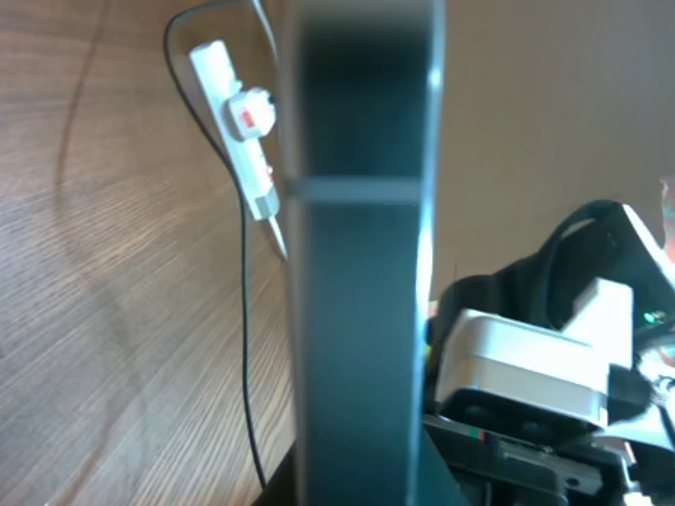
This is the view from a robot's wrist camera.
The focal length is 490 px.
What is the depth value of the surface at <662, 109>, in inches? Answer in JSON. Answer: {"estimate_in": 33.7}
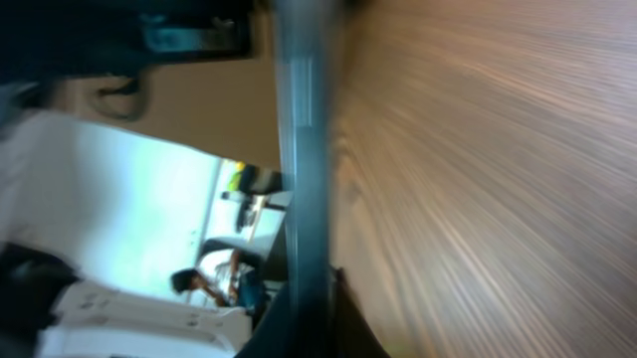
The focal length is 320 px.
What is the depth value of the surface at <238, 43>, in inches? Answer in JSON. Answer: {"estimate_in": 5.8}
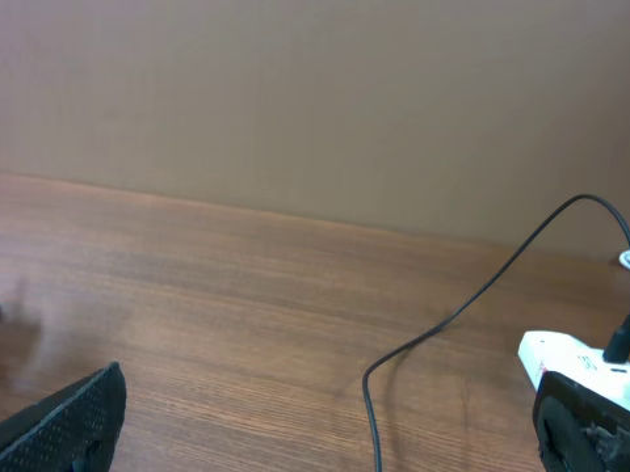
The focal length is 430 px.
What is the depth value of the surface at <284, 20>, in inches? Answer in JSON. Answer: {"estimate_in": 21.2}
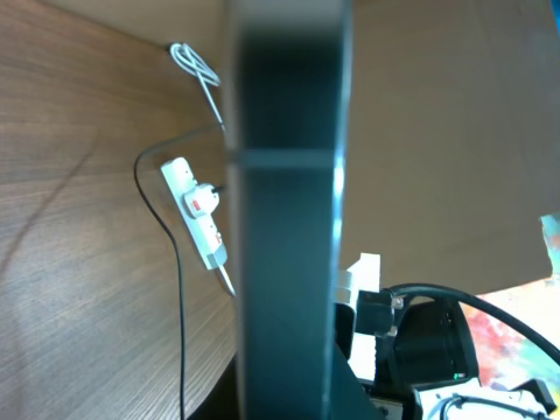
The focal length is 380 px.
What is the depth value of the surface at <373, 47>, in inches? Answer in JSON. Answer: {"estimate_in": 35.8}
